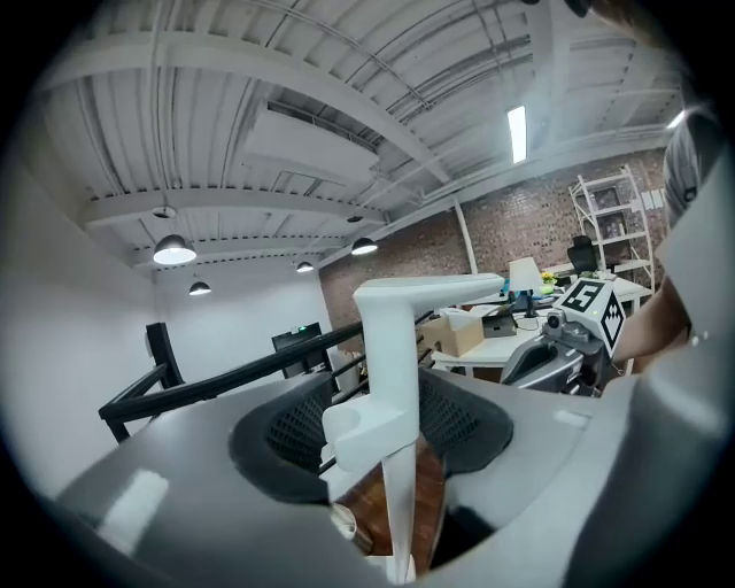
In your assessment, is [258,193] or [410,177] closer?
[258,193]

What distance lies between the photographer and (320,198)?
3.017m

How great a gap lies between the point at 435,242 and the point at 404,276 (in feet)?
3.799

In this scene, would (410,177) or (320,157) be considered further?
(410,177)

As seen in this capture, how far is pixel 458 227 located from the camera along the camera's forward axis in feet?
10.811

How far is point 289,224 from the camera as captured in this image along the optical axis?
3753 millimetres

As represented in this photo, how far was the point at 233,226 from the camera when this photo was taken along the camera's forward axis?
9.653 feet

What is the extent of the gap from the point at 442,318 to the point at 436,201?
3283mm

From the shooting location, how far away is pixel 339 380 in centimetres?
692.2

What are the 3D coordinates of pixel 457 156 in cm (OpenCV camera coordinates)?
(155.4, -234.7, 240.3)

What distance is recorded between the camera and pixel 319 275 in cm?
714.6

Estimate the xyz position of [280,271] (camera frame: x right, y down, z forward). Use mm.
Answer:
(-3240, -684, 5953)

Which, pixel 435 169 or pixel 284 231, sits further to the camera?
pixel 284 231

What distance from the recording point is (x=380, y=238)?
15.465ft

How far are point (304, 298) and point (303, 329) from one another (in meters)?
1.206

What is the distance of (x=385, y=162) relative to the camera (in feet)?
7.831

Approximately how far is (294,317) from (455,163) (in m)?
6.563
